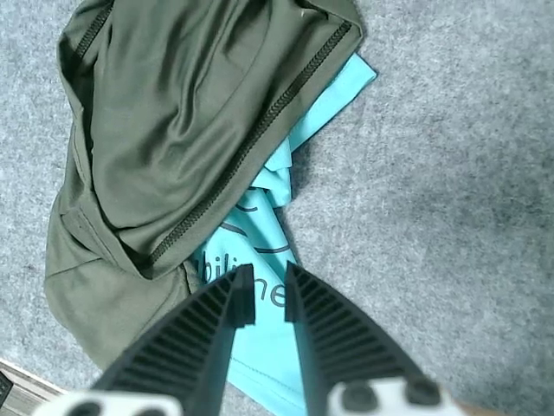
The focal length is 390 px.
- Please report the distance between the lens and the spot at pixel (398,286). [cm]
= 22.6
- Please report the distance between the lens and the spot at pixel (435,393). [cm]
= 7.4
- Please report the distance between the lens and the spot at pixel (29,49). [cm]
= 30.7
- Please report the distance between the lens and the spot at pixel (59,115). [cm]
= 29.8
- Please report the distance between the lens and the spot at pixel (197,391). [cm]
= 8.2
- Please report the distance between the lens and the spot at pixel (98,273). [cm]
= 24.8
